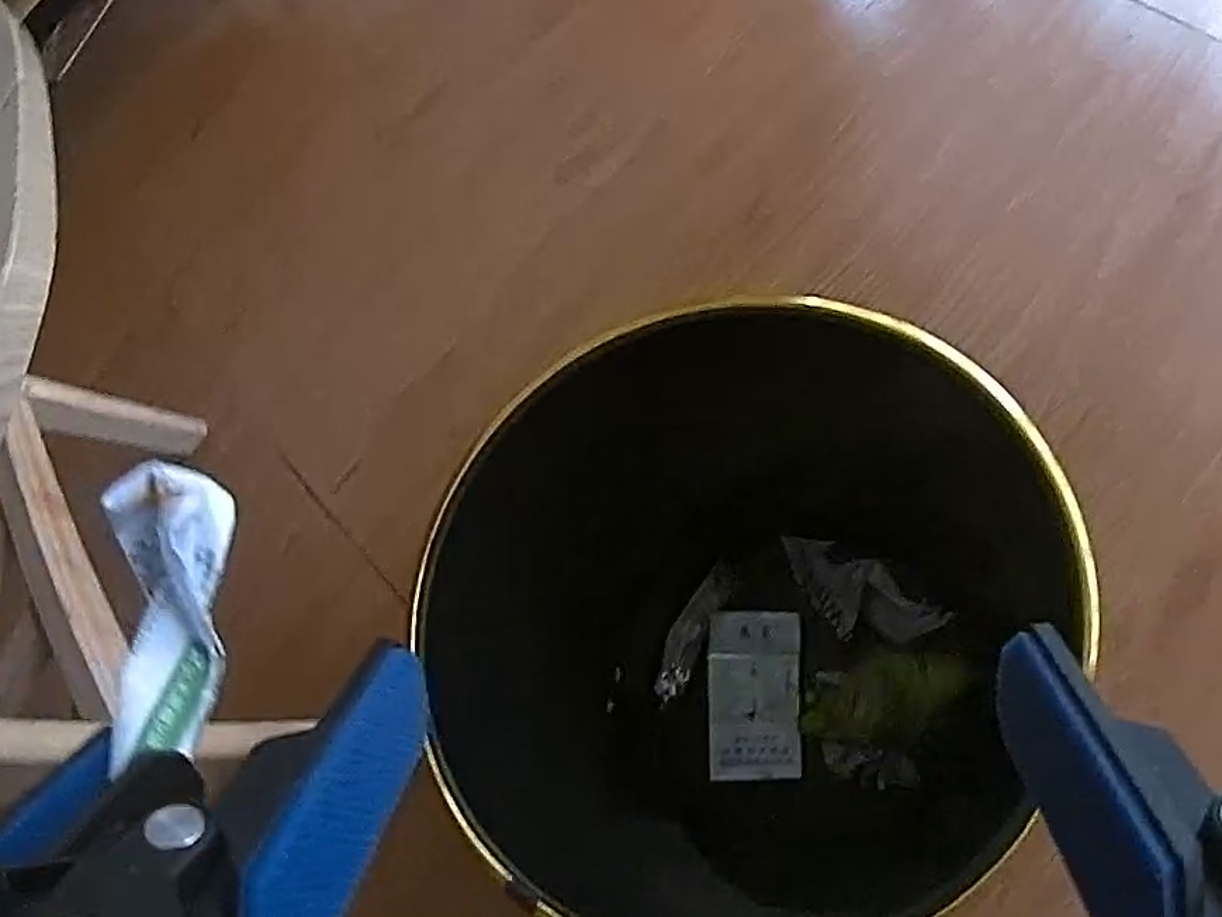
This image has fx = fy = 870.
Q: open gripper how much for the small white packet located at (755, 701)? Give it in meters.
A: Maybe 0.053 meters.
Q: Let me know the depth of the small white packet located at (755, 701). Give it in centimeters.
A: The camera is 47.5 centimeters from the small white packet located at (755, 701).
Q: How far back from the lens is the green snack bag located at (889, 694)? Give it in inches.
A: Around 17.6 inches.
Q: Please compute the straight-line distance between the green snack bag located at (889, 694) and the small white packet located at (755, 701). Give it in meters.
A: Around 0.077 meters, point to point.
